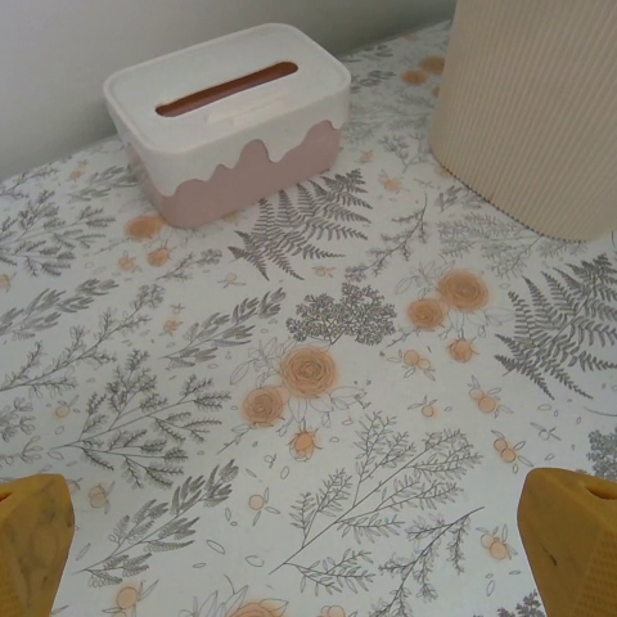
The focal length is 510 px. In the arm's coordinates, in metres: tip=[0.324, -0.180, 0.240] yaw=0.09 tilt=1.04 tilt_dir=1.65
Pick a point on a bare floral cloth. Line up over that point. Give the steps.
Bare floral cloth: at (295, 404)
Where the gripper would land: (292, 603)
Offset right in the picture: about 0.004 m
Offset up in the picture: about 0.123 m
Picture right, in the arm's axes = (cos(yaw), sin(yaw)) = (cos(0.09), sin(0.09)) = (0.996, 0.090)
Picture up, in the arm's axes = (-sin(yaw), cos(yaw)) = (-0.090, 0.996)
Move = offset right * picture right + offset up * picture up = 0.004 * (0.996, 0.090) + 0.123 * (-0.090, 0.996) = (-0.007, 0.123) m
New position = tip + move = (0.324, -0.180) + (-0.007, 0.123) = (0.317, -0.057) m
Length of the move = sqrt((-0.007)^2 + 0.123^2) = 0.123 m
Already lined up (within 0.02 m)? 0.123 >= 0.02, so no
